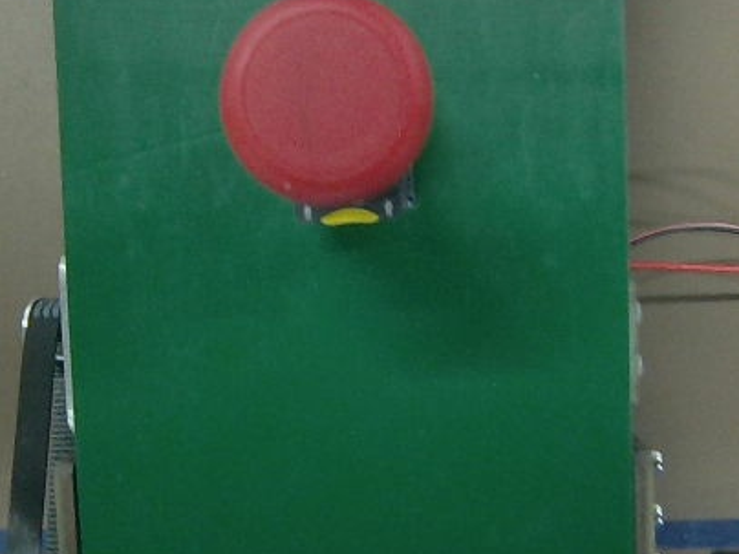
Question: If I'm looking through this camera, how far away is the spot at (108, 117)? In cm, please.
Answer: 22.4 cm

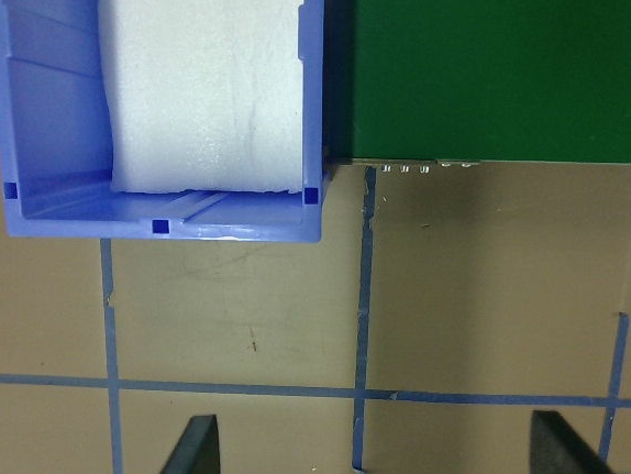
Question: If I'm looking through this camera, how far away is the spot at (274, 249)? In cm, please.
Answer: 46.5 cm

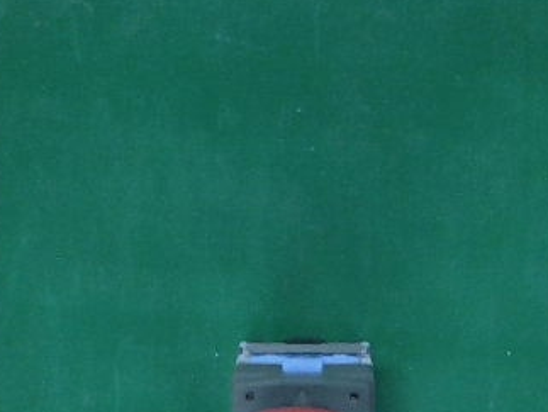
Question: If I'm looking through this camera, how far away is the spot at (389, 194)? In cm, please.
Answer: 18.3 cm

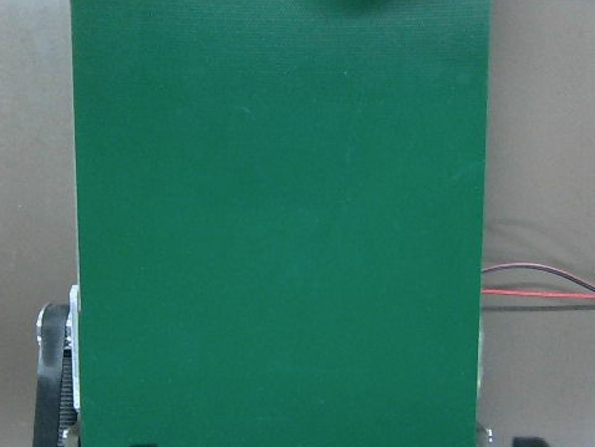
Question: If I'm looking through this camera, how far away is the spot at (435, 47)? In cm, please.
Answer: 20.5 cm

